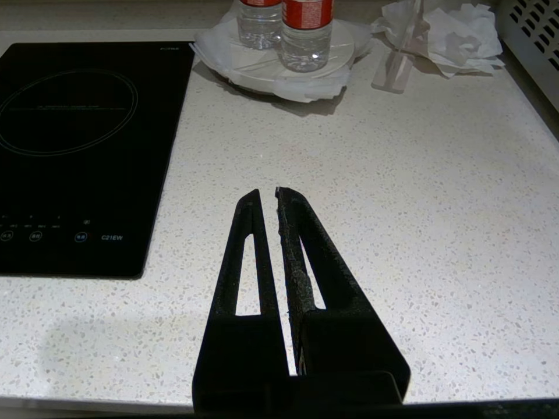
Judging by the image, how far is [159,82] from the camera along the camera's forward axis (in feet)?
1.699

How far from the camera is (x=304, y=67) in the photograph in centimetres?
49.9

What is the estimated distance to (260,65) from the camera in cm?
50.4

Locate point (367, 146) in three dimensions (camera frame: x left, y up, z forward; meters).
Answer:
(-0.102, 0.075, 0.456)

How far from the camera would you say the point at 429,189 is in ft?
1.371

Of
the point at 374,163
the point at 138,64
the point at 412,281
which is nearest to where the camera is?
the point at 412,281

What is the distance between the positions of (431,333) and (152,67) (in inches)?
19.47

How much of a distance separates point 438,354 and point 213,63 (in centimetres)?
42.6

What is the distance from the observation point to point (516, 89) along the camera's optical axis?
54.0cm

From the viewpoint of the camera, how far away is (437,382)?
29.5 centimetres

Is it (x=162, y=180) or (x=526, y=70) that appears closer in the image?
(x=162, y=180)

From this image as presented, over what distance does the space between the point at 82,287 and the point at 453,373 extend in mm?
318

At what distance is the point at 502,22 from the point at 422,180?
327 mm

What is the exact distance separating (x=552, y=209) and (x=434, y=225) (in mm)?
127

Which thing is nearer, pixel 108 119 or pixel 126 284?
pixel 126 284

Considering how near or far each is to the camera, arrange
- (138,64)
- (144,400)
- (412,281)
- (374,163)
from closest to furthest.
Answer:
(144,400), (412,281), (374,163), (138,64)

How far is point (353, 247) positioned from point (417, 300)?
0.235ft

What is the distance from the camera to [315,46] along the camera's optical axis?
47.3 centimetres

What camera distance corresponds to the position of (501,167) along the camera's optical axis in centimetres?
44.5

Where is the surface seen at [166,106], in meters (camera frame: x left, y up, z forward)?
(0.151, 0.136, 0.485)

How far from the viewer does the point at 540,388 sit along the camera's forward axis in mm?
298

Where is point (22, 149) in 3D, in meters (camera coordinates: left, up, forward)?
(0.309, 0.072, 0.423)

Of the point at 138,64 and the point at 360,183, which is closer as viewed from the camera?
the point at 360,183
